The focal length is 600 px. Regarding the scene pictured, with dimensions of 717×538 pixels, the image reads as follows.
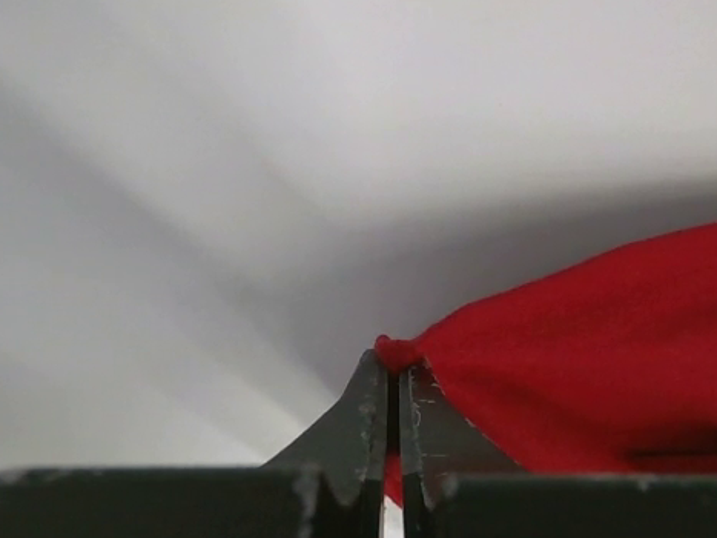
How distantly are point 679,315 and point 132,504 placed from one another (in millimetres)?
165

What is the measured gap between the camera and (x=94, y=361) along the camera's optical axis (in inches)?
6.58

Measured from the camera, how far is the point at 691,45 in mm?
156

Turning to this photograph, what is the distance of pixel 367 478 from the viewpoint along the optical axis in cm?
7.4

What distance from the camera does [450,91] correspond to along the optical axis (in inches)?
5.98

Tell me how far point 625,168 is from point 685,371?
62 mm

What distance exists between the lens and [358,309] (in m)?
0.172

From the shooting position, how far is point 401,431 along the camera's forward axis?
0.097 m

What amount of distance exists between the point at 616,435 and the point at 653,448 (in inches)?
0.66

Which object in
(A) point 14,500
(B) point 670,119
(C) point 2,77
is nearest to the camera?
(A) point 14,500

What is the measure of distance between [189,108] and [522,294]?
0.095m

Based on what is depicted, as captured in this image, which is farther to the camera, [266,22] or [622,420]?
[622,420]

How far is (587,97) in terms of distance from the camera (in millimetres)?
157

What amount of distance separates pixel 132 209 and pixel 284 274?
1.61 inches

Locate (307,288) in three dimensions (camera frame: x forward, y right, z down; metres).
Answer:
(0.167, -0.014, 0.005)

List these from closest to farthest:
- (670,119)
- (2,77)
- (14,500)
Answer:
(14,500), (2,77), (670,119)

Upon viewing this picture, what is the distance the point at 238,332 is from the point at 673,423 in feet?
0.449

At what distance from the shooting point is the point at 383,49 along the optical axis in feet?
0.479

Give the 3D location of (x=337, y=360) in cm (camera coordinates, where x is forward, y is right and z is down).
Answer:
(17.8, -0.6, 2.7)

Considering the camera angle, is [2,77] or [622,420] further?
[622,420]

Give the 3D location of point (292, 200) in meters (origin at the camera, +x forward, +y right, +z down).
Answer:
(0.157, -0.017, -0.017)

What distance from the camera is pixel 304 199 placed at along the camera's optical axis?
157mm
